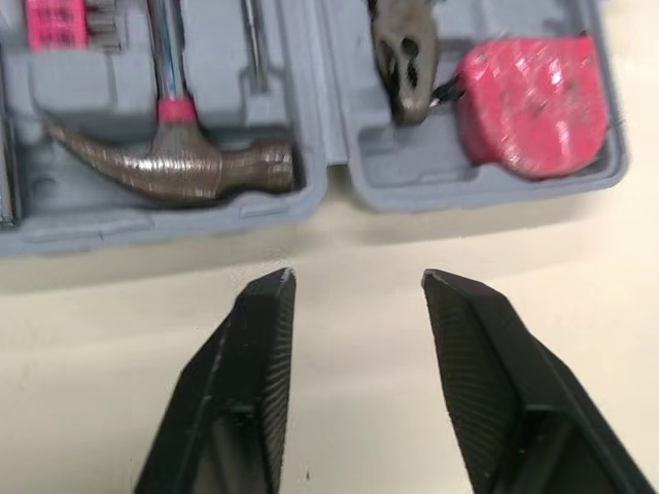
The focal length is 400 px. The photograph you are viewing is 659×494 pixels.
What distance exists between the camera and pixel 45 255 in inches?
4.85

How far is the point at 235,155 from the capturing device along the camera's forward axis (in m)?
0.13

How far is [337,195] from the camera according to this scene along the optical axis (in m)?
0.15

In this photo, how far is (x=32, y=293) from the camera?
12.2cm

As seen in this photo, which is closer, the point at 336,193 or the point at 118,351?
the point at 118,351

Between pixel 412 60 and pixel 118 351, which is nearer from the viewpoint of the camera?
pixel 118 351

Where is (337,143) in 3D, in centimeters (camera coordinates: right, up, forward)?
(0.3, 3.6, 13.6)

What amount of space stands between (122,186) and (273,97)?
58 millimetres

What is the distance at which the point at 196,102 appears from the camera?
0.13 m

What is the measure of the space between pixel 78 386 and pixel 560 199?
19.9 centimetres

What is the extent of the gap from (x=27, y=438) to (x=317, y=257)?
104 millimetres

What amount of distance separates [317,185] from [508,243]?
0.291ft

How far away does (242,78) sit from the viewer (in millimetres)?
135

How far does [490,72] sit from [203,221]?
0.402 feet

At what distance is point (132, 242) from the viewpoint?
0.12 metres

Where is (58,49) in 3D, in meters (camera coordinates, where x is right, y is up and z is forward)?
(-0.083, 0.061, 0.122)

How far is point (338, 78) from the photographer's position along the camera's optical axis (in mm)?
139

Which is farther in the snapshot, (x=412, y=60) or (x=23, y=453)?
(x=412, y=60)

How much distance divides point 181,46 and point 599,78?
0.553 feet

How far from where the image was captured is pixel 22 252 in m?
0.11

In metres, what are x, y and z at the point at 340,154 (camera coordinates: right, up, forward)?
(0.004, 0.032, 0.135)
